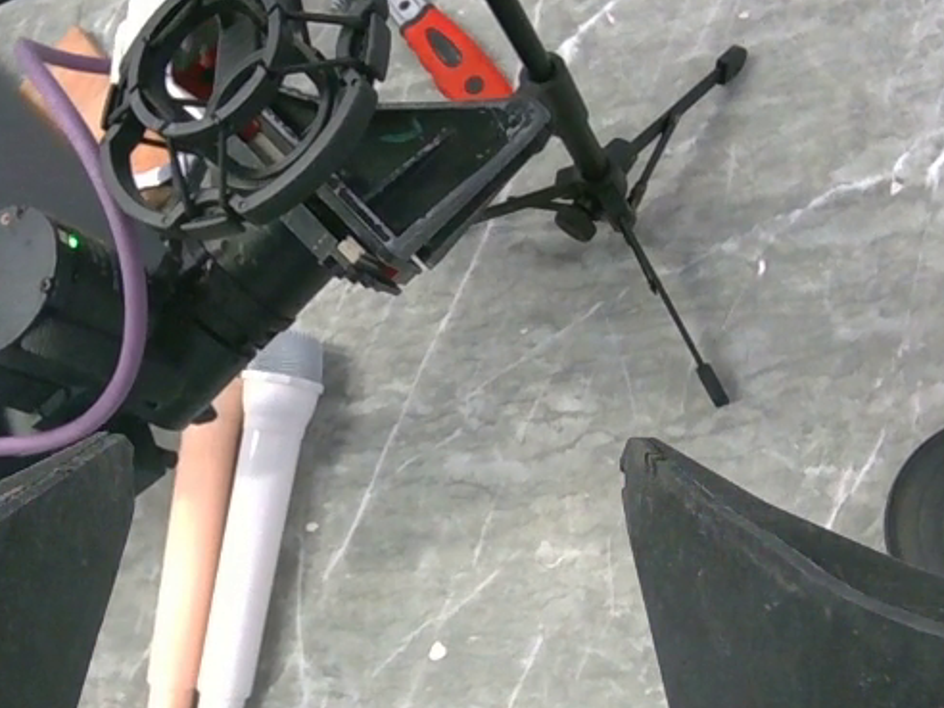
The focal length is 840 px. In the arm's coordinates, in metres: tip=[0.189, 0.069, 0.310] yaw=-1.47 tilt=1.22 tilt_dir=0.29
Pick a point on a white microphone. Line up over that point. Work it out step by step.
White microphone: pixel (284, 371)
Spot straight below the gripper: (672, 551)
Gap right in the image ≈ -0.202 m
Gap up in the image ≈ 0.105 m
Image right, in the arm's axes = (cos(yaw), sin(yaw)) = (cos(-1.47), sin(-1.47)) = (0.101, -0.995)
Image up, in the arm's axes = (-sin(yaw), cos(yaw)) = (0.995, 0.101)
Move = gap right · image right + gap up · image up = -0.202 · (0.101, -0.995) + 0.105 · (0.995, 0.101) = (0.084, 0.212) m
Goal = tip + move = (0.189, 0.069) + (0.084, 0.212) = (0.273, 0.281) m
Distance to move = √(0.084² + 0.212²) = 0.228 m
Lined up to begin with (within 0.02 m)? 0.228 ≥ 0.02, so no
